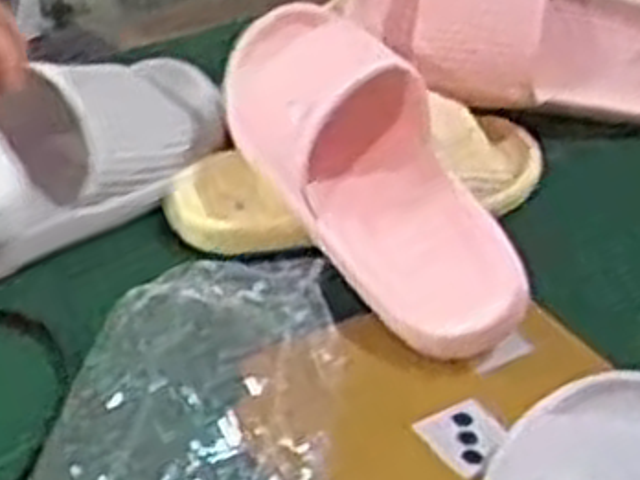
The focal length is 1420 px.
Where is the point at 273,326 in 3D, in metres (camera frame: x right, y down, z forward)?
(-0.026, 0.047, 0.774)

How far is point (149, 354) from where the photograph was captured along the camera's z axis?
0.753 metres

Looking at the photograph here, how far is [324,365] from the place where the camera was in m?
0.774

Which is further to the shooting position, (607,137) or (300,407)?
(607,137)

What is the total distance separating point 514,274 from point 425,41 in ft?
0.722

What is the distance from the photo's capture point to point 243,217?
849 millimetres

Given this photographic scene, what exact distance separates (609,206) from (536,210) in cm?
5.2

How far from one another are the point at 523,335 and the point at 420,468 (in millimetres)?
117

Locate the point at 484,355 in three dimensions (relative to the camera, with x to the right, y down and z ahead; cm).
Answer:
(9.1, 6.5, 81.3)

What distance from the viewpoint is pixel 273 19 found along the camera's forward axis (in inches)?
35.56

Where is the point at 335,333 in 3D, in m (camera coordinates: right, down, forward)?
(0.008, 0.052, 0.795)

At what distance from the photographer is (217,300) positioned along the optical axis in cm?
78.3

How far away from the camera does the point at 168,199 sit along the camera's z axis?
2.856 ft

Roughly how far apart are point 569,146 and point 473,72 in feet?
0.344

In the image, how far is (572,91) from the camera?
100.7cm

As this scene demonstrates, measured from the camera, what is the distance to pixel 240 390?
2.426 ft

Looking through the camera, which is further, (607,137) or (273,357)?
(607,137)

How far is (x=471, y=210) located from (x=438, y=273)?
0.134 feet

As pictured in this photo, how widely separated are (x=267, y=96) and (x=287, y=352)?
0.554ft

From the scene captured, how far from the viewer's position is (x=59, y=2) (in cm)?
115.0
